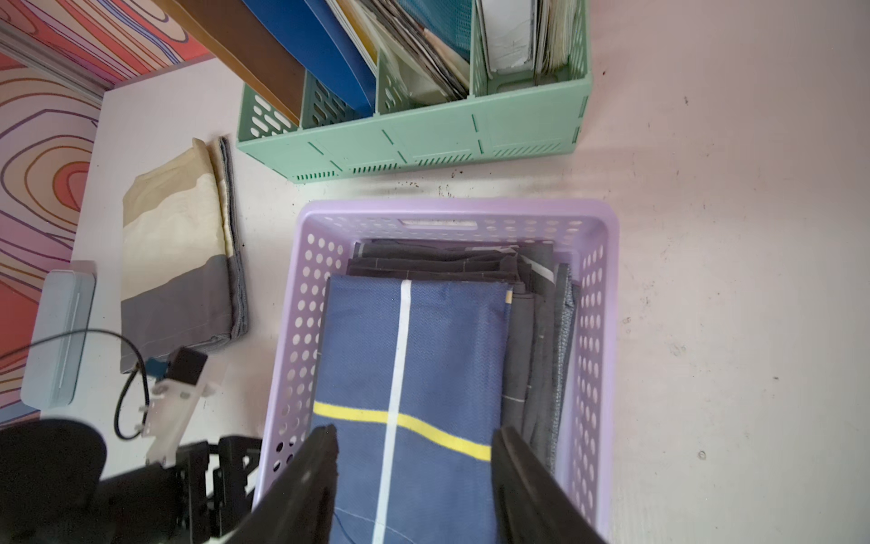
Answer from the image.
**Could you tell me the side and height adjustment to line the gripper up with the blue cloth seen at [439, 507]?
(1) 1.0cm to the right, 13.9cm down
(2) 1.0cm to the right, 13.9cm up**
1

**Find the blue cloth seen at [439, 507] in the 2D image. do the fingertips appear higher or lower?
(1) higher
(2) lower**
1

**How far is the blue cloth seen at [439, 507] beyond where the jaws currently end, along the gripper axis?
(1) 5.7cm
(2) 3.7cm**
1

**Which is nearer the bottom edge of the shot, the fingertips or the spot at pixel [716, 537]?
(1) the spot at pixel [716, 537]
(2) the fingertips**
1

